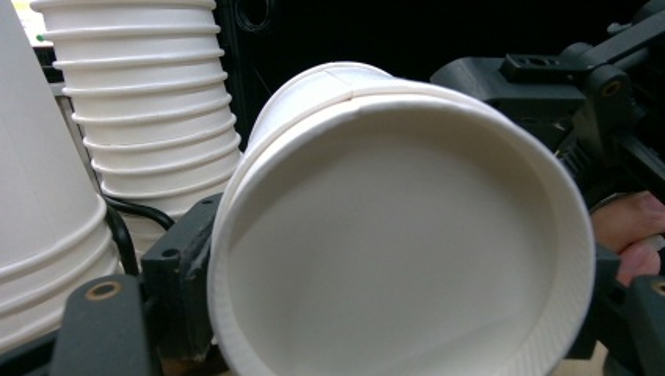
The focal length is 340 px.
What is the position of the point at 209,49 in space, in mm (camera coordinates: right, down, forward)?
(-68, -77, 189)

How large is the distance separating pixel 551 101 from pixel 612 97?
48mm

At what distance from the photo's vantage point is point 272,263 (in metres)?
0.069

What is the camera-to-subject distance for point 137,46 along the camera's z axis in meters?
0.159

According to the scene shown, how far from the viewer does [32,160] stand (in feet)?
0.405

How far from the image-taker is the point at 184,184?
0.187 metres

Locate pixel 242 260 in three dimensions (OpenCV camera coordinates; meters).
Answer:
(-0.018, 0.015, 0.069)

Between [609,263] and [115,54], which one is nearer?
[609,263]

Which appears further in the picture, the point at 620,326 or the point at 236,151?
the point at 236,151

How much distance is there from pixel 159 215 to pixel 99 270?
0.127 feet

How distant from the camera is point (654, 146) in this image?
124 millimetres

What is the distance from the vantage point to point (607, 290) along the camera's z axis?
7.3cm

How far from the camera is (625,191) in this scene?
0.470 feet

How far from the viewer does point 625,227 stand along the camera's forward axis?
0.152 metres

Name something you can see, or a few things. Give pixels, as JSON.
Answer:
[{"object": "cup", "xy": [400, 235]}]

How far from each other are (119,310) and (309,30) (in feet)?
4.090

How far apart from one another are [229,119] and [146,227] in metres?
0.079

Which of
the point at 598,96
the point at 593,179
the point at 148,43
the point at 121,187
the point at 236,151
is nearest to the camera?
the point at 598,96
